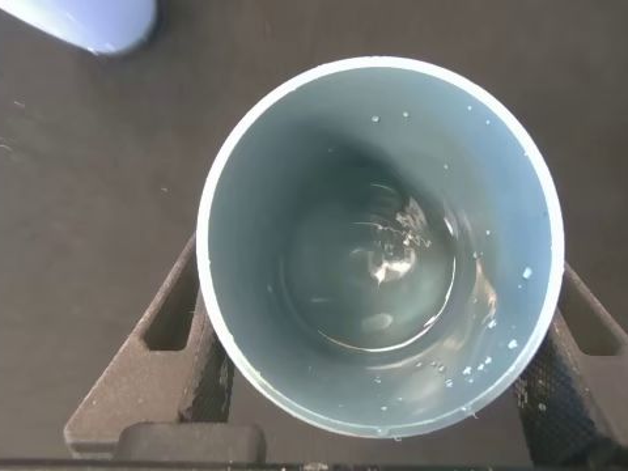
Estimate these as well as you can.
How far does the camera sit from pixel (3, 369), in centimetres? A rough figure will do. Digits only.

24

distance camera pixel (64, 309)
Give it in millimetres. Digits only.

237

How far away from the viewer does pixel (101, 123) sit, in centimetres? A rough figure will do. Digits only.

24

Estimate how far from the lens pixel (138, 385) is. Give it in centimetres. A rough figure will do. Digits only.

8

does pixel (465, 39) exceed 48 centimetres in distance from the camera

Nope.

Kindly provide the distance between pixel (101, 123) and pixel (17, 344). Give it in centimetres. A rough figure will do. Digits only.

13

